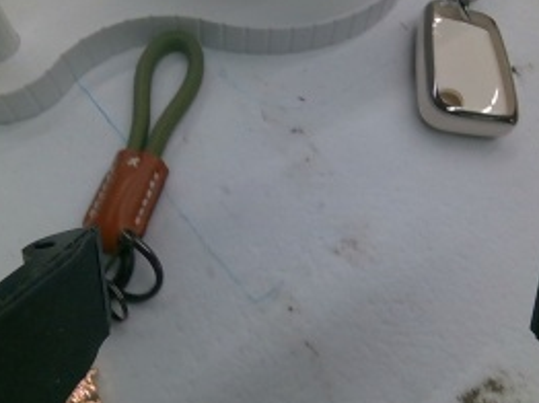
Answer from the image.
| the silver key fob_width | 42 millimeters |
